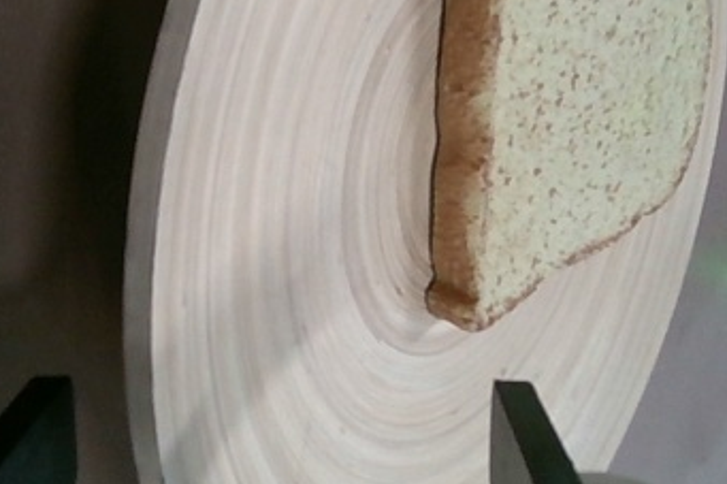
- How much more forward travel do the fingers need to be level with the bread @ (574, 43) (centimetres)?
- About 10.0cm.
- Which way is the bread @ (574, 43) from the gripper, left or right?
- Right.
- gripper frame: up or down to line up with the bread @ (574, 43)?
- Up.
